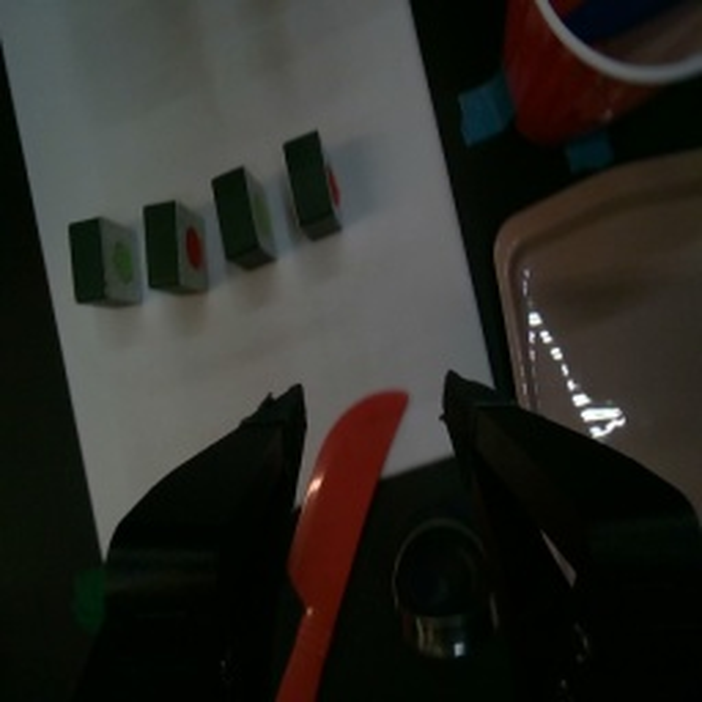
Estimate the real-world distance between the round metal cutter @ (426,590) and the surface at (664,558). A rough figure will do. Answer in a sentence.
It comes to 18 centimetres.
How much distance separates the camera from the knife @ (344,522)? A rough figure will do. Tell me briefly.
27 centimetres or so.
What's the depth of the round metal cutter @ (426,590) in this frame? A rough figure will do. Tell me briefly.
23 centimetres from the camera.
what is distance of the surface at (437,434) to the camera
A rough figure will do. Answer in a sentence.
The surface at (437,434) sits about 26 centimetres away.
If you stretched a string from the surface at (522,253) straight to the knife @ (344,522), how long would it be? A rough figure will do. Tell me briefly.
Somewhere around 16 centimetres.
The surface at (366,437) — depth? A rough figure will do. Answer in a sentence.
The camera is 26 centimetres from the surface at (366,437).
